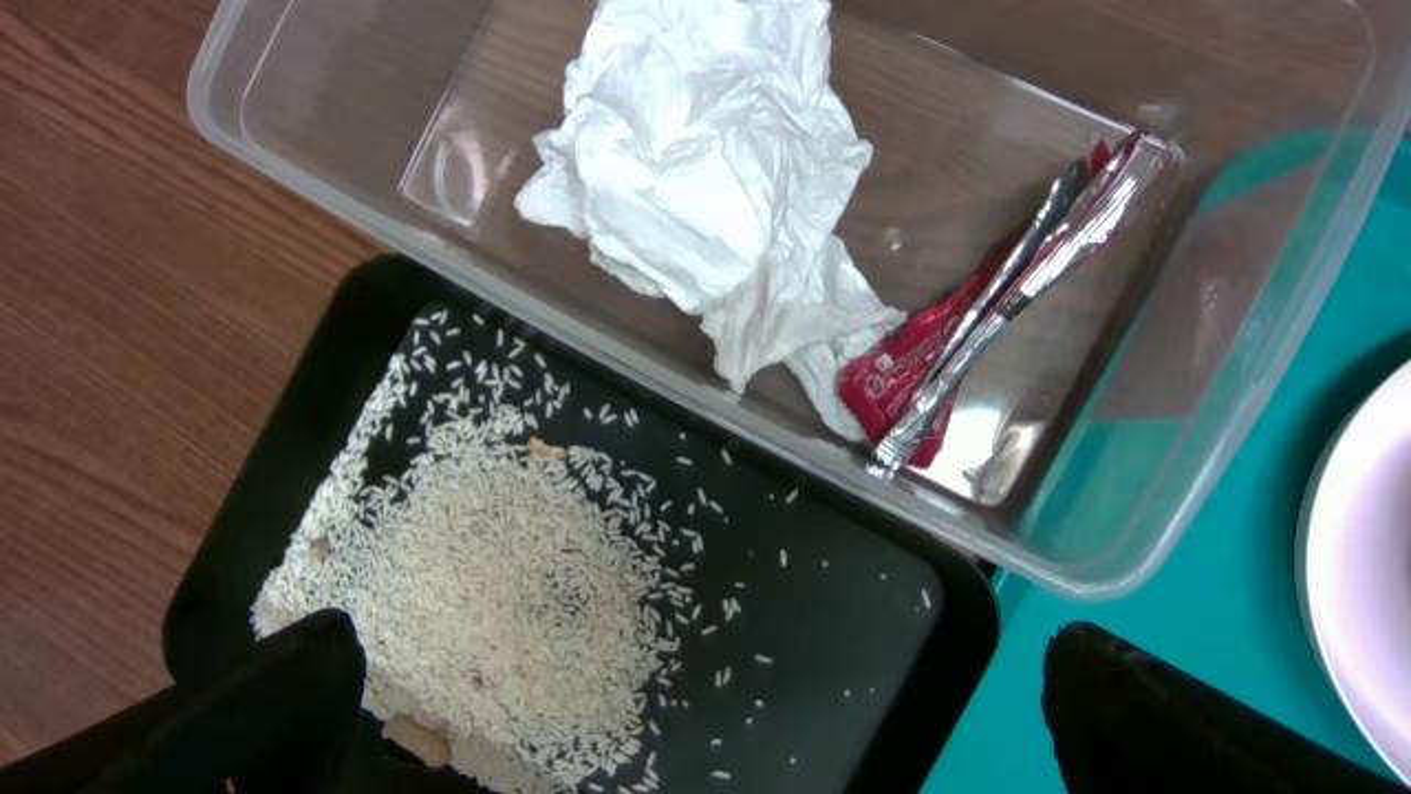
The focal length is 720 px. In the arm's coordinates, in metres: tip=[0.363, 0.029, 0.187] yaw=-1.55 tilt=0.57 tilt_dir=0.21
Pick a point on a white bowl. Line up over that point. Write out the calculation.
White bowl: pixel (1354, 528)
Spot straight below the gripper: (761, 532)
Offset right in the picture ≈ 0.205 m
Offset up in the picture ≈ 0.007 m
Picture right, in the arm's axes = (cos(yaw), sin(yaw)) = (cos(-1.55), sin(-1.55)) = (0.021, -1.000)
Picture up, in the arm's axes = (-sin(yaw), cos(yaw)) = (1.000, 0.021)
Move = offset right × picture right + offset up × picture up = 0.205 × (0.021, -1.000) + 0.007 × (1.000, 0.021) = (0.011, -0.205) m
New position = tip + move = (0.363, 0.029) + (0.011, -0.205) = (0.374, -0.176) m
Distance to move = √(0.011² + (-0.205)²) = 0.205 m
Lined up to begin with (within 0.02 m)? 0.205 ≥ 0.02, so no
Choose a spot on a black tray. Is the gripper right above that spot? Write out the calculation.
Black tray: pixel (816, 603)
Spot straight below the gripper: (761, 532)
Offset right in the picture ≈ 0.022 m
Offset up in the picture ≈ -0.027 m
Picture right, in the arm's axes = (cos(yaw), sin(yaw)) = (cos(-1.55), sin(-1.55)) = (0.021, -1.000)
Picture up, in the arm's axes = (-sin(yaw), cos(yaw)) = (1.000, 0.021)
Move = offset right × picture right + offset up × picture up = 0.022 × (0.021, -1.000) + (-0.027) × (1.000, 0.021) = (-0.027, -0.023) m
New position = tip + move = (0.363, 0.029) + (-0.027, -0.023) = (0.336, 0.006) m
Distance to move = √((-0.027)² + (-0.023)²) = 0.035 m
Lined up (within 0.02 m)? 0.035 ≥ 0.02, so no
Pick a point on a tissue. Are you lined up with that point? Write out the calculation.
Tissue: pixel (702, 155)
Spot straight below the gripper: (761, 532)
Offset right in the picture ≈ -0.021 m
Offset up in the picture ≈ 0.141 m
Picture right, in the arm's axes = (cos(yaw), sin(yaw)) = (cos(-1.55), sin(-1.55)) = (0.021, -1.000)
Picture up, in the arm's axes = (-sin(yaw), cos(yaw)) = (1.000, 0.021)
Move = offset right × picture right + offset up × picture up = -0.021 × (0.021, -1.000) + 0.141 × (1.000, 0.021) = (0.141, 0.024) m
New position = tip + move = (0.363, 0.029) + (0.141, 0.024) = (0.504, 0.053) m
Distance to move = √(0.141² + 0.024²) = 0.143 m
Lined up (within 0.02 m)? 0.143 ≥ 0.02, so no
